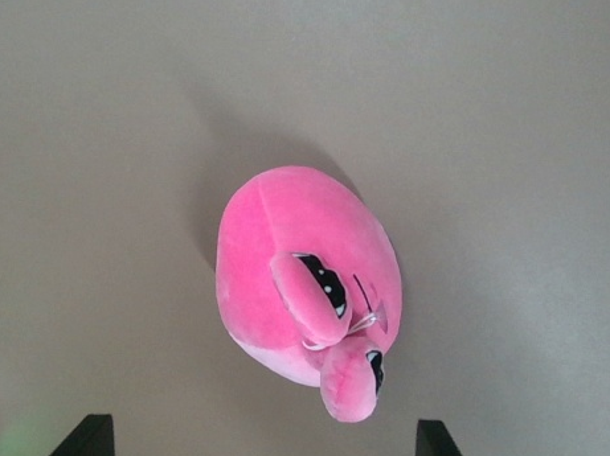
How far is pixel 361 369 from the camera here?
1.055ft

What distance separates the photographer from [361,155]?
46.0 cm

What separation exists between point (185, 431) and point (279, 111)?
1.190 ft

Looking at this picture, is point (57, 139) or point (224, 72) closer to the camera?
point (224, 72)

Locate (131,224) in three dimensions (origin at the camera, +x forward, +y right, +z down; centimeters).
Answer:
(49.8, -16.9, -0.4)

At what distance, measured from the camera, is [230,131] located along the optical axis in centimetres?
46.5

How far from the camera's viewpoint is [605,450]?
1.701 ft

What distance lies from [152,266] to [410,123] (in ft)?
0.92

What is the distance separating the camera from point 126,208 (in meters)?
0.49

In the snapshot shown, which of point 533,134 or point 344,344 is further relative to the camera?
point 533,134

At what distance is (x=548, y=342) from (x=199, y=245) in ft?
1.15

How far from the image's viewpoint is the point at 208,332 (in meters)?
0.52

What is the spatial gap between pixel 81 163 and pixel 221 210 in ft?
0.46

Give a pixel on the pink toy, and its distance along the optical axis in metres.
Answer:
(301,271), 0.311 metres

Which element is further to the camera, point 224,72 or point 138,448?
point 138,448

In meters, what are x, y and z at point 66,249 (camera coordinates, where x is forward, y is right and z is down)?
(0.512, -0.241, 0.022)

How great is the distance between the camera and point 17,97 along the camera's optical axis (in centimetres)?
47.5

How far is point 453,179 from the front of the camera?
0.46m
